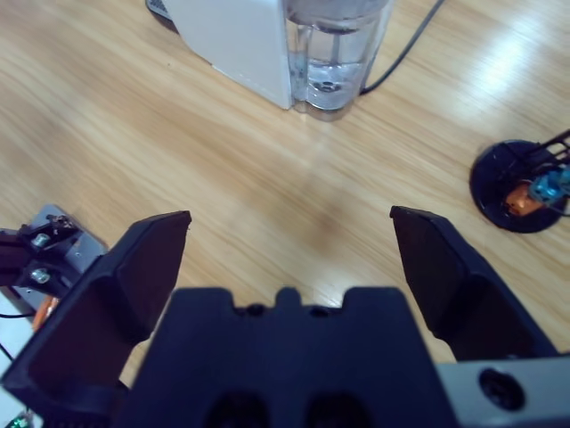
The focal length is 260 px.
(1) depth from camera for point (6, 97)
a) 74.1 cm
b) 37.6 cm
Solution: b) 37.6 cm
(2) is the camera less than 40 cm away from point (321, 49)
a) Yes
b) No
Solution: a) Yes
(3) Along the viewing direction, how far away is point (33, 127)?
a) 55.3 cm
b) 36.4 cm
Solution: b) 36.4 cm
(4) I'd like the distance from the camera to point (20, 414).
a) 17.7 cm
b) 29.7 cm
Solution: b) 29.7 cm
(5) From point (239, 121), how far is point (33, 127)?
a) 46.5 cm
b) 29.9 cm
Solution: b) 29.9 cm
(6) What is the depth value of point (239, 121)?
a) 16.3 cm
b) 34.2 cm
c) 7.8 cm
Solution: b) 34.2 cm
